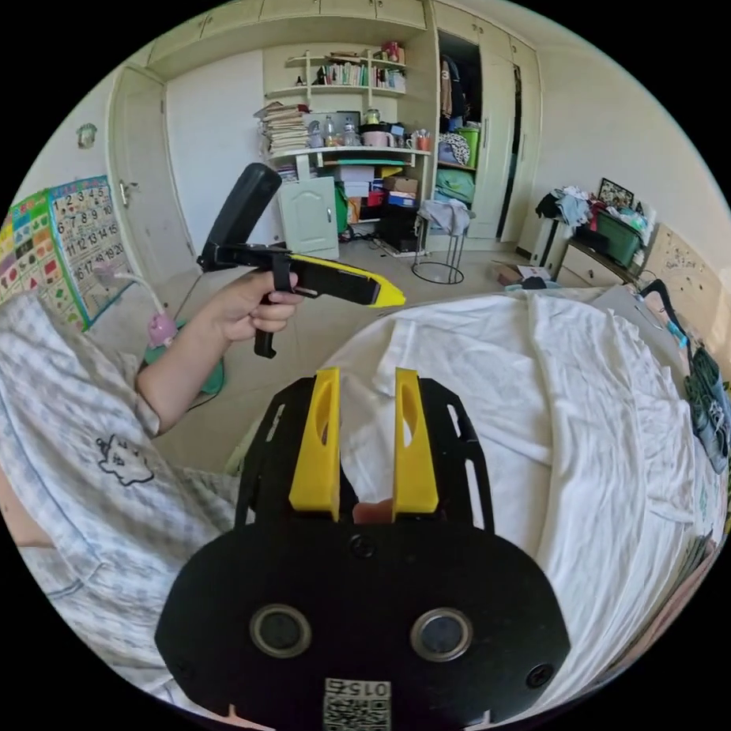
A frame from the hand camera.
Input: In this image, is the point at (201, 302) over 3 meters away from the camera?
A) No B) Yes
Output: A)
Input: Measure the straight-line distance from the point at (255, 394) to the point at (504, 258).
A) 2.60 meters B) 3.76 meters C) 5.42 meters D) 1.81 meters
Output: A)
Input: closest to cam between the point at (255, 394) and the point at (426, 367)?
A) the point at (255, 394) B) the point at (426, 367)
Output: B)
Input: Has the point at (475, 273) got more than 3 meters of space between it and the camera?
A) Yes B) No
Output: B)
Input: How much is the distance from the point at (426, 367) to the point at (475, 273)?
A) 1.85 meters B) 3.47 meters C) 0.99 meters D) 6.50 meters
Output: A)
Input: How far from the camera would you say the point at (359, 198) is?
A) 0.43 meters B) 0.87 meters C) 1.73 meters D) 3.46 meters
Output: C)
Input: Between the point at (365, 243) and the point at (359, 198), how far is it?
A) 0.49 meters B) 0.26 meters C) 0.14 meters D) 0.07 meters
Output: A)
